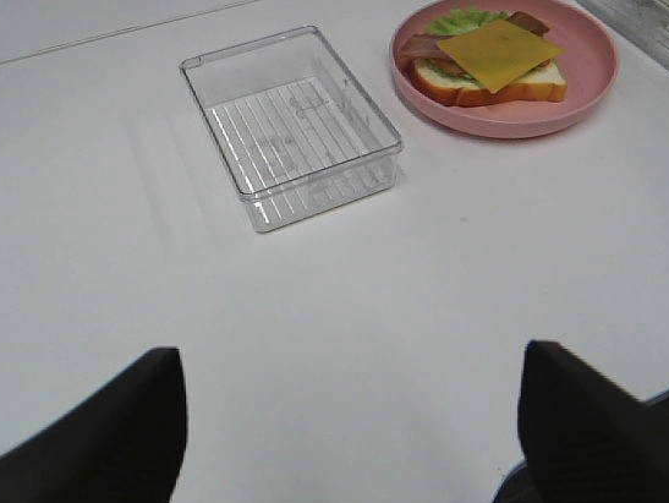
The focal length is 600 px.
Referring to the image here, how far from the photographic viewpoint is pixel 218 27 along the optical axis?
2.171 ft

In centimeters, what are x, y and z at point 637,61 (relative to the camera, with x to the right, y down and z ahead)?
(29.8, -18.7, 58.5)

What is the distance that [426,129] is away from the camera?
54.0cm

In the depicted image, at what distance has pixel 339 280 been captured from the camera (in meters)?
0.44

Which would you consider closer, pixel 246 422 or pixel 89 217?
pixel 246 422

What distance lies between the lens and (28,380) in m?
0.41

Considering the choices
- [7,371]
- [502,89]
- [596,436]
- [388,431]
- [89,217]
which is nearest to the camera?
[596,436]

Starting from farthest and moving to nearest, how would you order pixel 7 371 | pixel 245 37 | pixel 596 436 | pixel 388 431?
pixel 245 37
pixel 7 371
pixel 388 431
pixel 596 436

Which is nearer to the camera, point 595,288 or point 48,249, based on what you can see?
point 595,288

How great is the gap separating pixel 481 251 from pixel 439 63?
0.20 m

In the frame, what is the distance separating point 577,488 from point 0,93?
654mm

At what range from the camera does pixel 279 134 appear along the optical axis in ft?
1.79

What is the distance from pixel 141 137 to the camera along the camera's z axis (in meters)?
0.55

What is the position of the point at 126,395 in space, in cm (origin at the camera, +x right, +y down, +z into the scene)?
(-3.2, 2.2, 9.7)

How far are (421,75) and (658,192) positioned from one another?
22.5 cm

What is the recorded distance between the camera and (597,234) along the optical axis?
1.492 feet

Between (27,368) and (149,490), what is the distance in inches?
13.92

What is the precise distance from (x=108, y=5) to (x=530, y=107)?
19.35 inches

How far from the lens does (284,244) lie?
465 mm

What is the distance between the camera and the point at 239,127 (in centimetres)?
55.3

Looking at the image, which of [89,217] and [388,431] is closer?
[388,431]

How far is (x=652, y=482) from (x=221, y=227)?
42.7 cm

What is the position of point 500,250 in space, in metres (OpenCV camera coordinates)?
(0.125, -0.001, 0.450)
